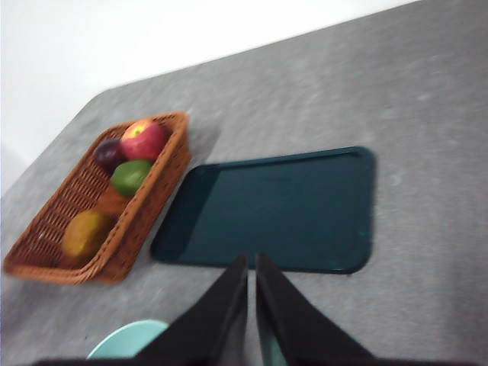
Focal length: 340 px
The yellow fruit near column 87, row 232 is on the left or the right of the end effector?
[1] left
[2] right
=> [1] left
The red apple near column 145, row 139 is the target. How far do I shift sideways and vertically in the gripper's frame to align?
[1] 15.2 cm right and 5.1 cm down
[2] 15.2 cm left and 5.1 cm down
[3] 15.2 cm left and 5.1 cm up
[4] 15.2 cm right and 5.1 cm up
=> [2] 15.2 cm left and 5.1 cm down
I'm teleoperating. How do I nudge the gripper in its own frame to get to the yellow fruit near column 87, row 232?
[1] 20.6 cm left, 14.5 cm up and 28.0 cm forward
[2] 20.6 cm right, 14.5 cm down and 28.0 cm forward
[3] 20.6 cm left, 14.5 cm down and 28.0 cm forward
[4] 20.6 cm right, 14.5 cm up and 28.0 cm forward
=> [3] 20.6 cm left, 14.5 cm down and 28.0 cm forward
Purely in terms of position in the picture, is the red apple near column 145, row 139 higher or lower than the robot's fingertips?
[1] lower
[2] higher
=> [2] higher
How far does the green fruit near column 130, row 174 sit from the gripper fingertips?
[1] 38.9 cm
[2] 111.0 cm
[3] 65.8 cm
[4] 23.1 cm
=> [1] 38.9 cm
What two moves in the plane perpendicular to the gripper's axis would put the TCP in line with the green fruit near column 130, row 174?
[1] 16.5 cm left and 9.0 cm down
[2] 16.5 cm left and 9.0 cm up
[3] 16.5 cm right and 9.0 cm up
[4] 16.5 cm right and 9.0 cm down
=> [1] 16.5 cm left and 9.0 cm down
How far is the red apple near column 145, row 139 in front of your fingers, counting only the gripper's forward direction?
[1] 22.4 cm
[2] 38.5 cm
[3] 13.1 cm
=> [2] 38.5 cm
